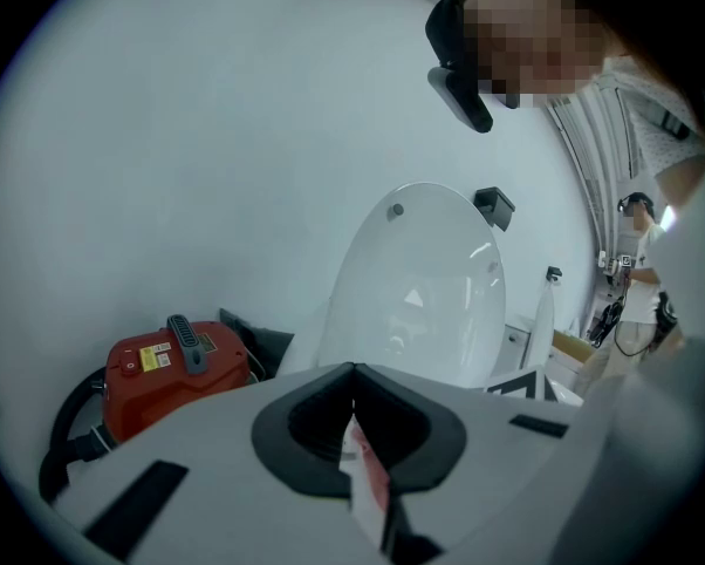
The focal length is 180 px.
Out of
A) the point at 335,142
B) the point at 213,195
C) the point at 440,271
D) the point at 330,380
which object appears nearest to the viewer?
the point at 330,380

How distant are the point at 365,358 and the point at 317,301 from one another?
0.381m

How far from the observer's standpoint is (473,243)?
286 mm

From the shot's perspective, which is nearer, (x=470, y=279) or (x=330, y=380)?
(x=330, y=380)

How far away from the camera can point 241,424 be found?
1.73 inches

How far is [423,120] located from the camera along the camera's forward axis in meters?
0.501

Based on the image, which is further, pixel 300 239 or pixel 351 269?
pixel 300 239

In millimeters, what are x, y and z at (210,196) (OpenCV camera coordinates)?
(-419, -253, 406)

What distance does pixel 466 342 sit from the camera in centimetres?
29.1

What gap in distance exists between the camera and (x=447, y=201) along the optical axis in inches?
10.06

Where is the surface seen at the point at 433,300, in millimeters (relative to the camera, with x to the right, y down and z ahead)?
(125, 28, 259)

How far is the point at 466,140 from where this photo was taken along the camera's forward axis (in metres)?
0.562

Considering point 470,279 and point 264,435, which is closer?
point 264,435

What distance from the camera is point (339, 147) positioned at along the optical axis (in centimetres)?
46.8

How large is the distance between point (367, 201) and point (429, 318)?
42.3 cm

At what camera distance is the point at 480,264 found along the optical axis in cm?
29.6

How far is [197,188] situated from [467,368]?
0.824 meters

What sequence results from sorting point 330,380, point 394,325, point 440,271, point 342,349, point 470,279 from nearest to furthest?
point 330,380
point 342,349
point 394,325
point 440,271
point 470,279

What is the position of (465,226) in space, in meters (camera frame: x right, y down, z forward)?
(0.200, -0.098, 0.276)

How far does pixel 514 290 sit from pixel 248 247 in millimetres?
1317

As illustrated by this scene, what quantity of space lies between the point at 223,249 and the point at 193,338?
32.3 centimetres

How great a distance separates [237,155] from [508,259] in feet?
4.112

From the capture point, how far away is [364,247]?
0.652 feet
